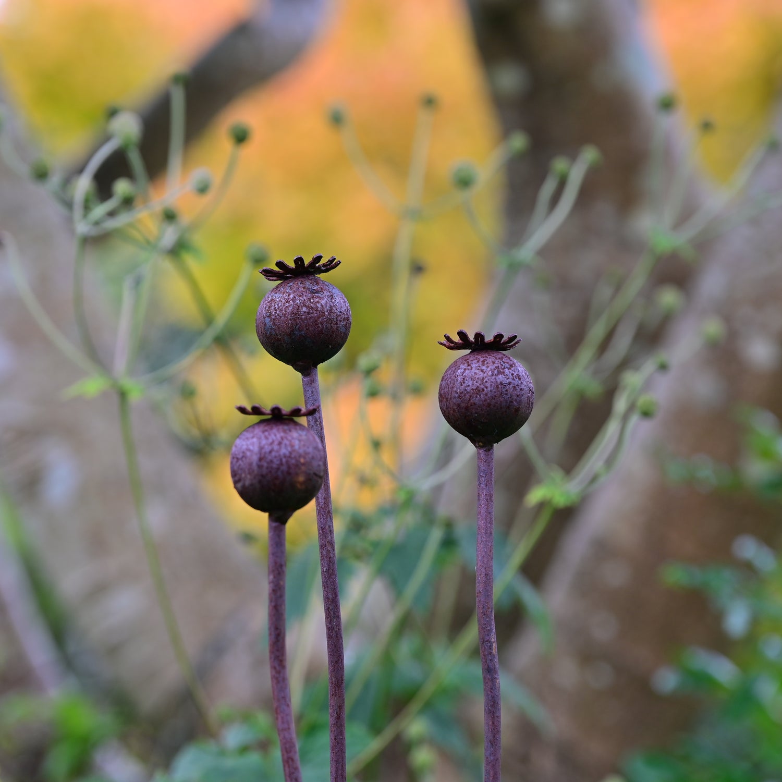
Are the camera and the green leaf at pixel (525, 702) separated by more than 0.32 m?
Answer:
yes
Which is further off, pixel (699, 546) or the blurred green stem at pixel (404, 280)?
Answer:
pixel (699, 546)
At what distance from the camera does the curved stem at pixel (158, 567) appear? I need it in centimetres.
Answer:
approximately 54.7 cm
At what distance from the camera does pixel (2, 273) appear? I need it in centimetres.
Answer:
approximately 79.2 cm
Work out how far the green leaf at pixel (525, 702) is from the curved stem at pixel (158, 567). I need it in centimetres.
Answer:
approximately 18.1 cm
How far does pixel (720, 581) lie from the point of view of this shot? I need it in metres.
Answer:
approximately 0.615 m
